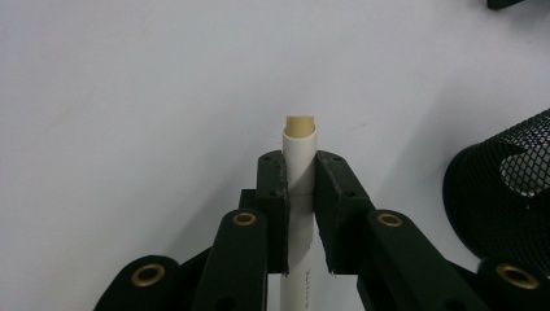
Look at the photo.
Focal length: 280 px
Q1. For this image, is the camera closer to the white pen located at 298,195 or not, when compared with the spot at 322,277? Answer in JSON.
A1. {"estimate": true}

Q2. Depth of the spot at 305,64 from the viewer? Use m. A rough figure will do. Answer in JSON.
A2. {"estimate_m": 0.20}

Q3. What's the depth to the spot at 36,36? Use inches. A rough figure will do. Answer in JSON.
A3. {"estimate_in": 8}

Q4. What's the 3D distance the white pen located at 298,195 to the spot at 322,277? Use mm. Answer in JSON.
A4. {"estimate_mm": 82}

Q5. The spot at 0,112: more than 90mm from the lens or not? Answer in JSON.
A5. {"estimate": true}

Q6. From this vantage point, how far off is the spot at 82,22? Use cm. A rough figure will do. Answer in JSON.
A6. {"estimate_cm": 20}

